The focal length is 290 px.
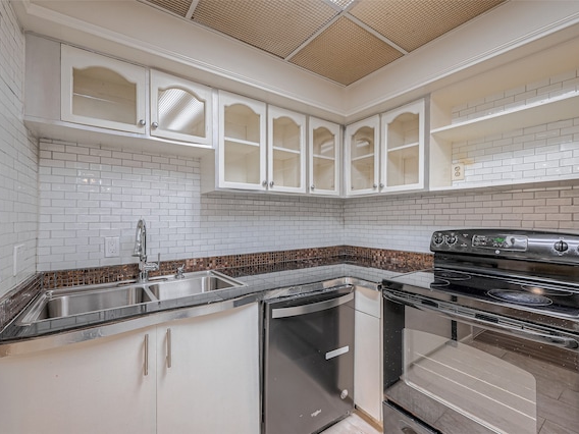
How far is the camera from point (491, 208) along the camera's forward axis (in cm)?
181

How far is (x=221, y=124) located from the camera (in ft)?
5.89

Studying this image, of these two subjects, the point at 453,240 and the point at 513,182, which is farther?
the point at 453,240

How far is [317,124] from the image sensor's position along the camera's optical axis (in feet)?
7.44

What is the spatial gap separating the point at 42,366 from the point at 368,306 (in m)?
1.50

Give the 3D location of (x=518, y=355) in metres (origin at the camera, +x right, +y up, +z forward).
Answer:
(0.88, -0.53, 1.07)

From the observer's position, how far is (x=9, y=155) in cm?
113

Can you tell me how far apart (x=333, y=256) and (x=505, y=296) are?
1.58 metres

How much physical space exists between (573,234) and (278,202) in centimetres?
184

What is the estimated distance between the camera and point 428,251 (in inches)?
84.3

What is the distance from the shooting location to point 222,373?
1.36m

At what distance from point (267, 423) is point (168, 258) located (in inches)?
44.3

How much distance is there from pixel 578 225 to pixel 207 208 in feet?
7.23

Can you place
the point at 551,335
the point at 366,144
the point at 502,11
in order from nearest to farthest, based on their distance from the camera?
1. the point at 551,335
2. the point at 502,11
3. the point at 366,144

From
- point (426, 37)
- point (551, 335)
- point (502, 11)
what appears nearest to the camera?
point (551, 335)

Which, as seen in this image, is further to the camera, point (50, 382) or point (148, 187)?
point (148, 187)

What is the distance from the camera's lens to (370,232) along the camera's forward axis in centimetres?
258

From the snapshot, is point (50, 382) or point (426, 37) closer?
point (50, 382)

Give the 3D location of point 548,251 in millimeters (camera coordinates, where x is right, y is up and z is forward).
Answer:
(1328, -174, 1426)

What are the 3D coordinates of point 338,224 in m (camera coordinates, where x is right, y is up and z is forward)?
(0.49, -0.08, 2.82)

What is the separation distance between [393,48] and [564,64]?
0.89 meters

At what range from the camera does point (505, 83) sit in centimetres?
166

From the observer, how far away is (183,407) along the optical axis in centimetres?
126
